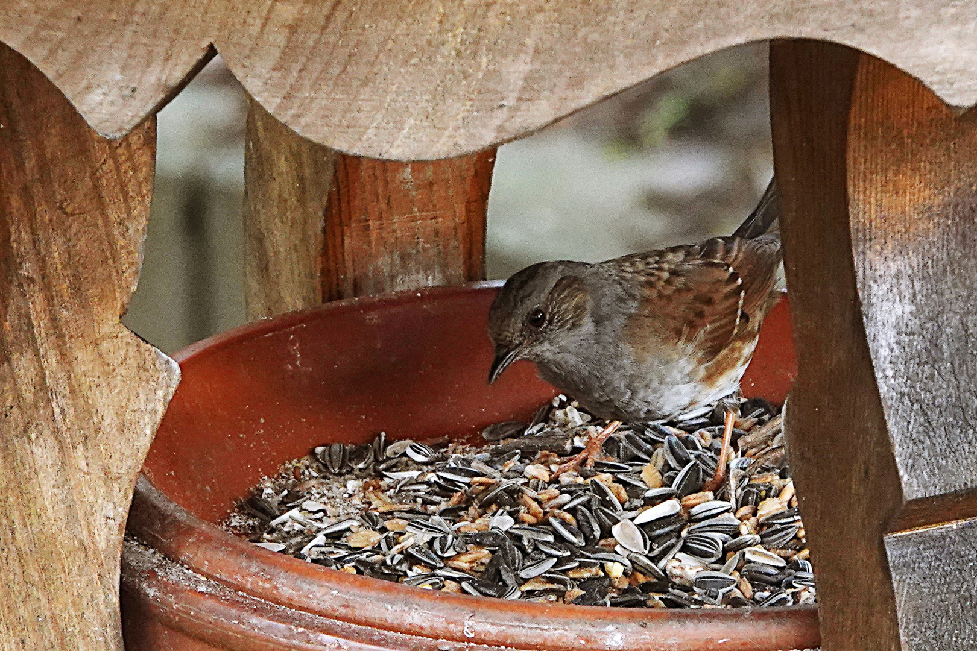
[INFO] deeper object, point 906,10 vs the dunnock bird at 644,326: dunnock bird at 644,326
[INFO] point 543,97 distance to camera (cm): 30.4
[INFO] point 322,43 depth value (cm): 30.7
